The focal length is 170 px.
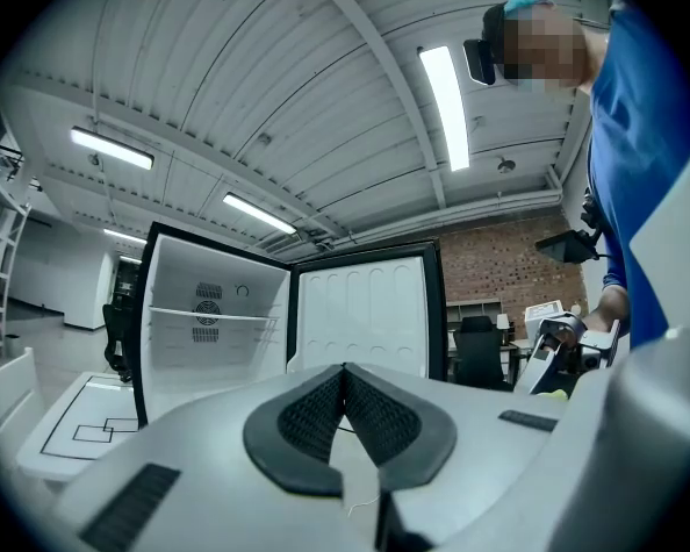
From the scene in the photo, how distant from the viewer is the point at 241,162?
5.837ft

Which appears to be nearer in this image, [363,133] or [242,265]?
[242,265]

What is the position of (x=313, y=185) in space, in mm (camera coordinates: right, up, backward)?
(-448, 1291, -2316)

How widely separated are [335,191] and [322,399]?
2711 mm

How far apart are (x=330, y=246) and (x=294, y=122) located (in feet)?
7.575

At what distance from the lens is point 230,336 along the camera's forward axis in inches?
21.14

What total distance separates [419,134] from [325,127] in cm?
92.0

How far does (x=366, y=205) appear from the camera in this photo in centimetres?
276.6

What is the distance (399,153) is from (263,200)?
2.097 m

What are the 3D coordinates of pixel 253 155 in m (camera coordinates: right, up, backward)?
(-1.076, 1.449, -1.713)

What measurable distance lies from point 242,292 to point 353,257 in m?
0.451

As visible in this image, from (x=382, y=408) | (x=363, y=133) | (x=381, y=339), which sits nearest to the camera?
(x=382, y=408)

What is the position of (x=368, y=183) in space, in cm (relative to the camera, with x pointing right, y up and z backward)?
(33.4, 129.2, -227.2)

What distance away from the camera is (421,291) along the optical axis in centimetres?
35.1

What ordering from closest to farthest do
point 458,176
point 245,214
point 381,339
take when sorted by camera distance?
point 381,339 < point 458,176 < point 245,214

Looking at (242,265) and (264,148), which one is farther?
(264,148)

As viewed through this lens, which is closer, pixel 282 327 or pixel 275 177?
pixel 282 327

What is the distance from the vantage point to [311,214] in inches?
111.19

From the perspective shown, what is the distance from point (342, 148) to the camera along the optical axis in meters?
1.723

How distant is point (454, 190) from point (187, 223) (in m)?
4.710

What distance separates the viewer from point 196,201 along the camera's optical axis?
234.1 cm

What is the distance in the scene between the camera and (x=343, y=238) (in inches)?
126.02

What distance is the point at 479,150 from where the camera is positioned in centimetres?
150.2
